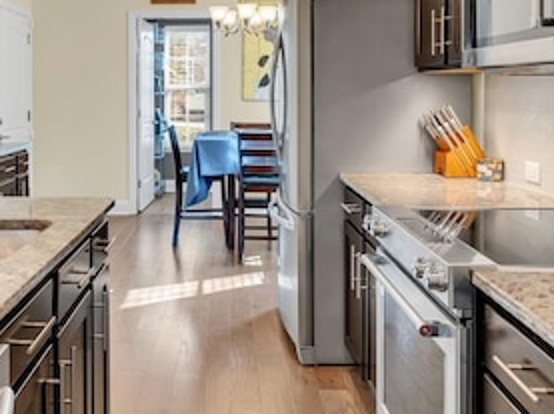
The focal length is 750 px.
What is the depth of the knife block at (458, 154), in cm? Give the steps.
Edge pixels: (463, 126), (463, 178)
True size: about 22.6 cm
Size in pixels = 178 - 126 = 52 px
Distance = focal length * true size / size in pixels = 750 * 22.6 / 52 = 326.0 cm
